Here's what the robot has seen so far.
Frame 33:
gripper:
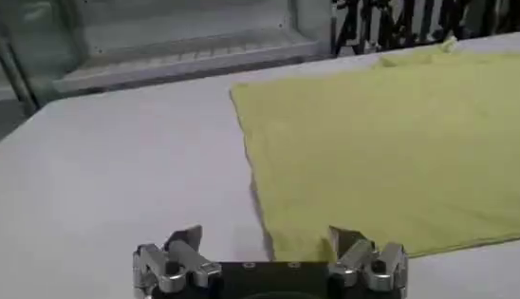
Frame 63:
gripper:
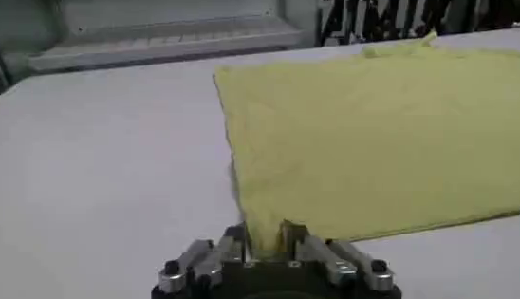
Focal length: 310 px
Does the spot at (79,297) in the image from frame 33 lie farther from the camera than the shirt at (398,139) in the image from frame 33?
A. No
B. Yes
A. No
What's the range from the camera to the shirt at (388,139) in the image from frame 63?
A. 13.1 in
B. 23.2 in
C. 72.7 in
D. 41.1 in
A. 13.1 in
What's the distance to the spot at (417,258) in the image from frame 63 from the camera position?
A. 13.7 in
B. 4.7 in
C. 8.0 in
C. 8.0 in
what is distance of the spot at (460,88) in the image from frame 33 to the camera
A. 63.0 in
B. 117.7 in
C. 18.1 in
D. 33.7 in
C. 18.1 in
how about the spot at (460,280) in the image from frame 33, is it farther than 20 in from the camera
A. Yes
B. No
B. No
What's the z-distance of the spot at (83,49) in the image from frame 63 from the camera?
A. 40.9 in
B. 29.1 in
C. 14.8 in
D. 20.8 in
A. 40.9 in
